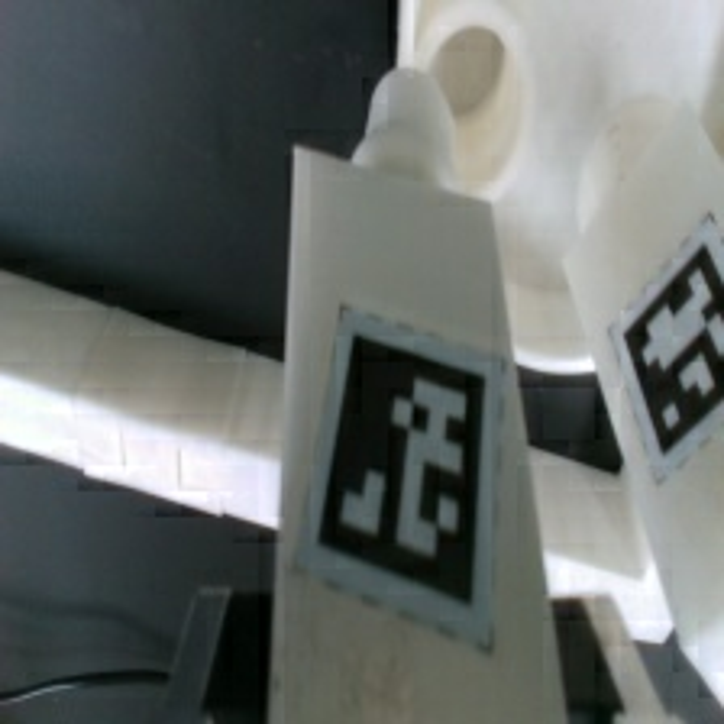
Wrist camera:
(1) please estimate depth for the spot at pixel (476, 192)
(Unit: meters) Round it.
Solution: 0.13 m
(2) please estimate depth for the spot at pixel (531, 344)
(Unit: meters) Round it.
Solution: 0.15 m
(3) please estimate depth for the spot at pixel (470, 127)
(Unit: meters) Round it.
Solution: 0.15 m
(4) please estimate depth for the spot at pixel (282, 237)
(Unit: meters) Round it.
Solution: 0.18 m
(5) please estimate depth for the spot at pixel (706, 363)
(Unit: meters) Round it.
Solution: 0.11 m
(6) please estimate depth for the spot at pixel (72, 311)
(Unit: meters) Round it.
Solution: 0.19 m
